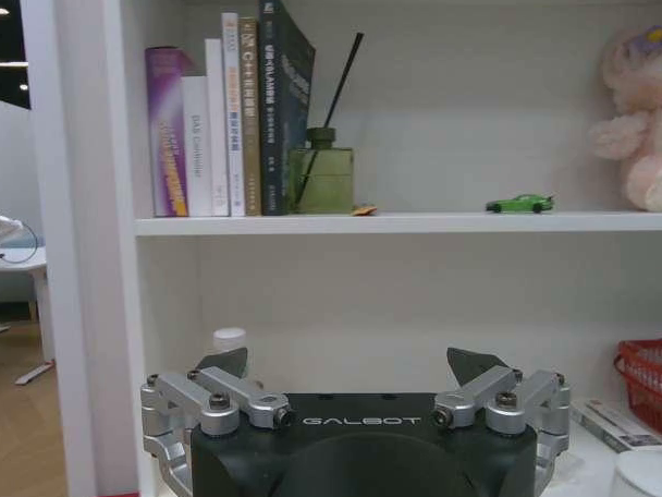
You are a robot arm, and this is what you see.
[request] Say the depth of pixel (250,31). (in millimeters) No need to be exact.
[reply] Close to 505 mm.
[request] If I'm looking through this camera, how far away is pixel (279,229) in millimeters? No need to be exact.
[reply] About 483 mm from the camera.
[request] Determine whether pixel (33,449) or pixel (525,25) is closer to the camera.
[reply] The nearer one is pixel (525,25).
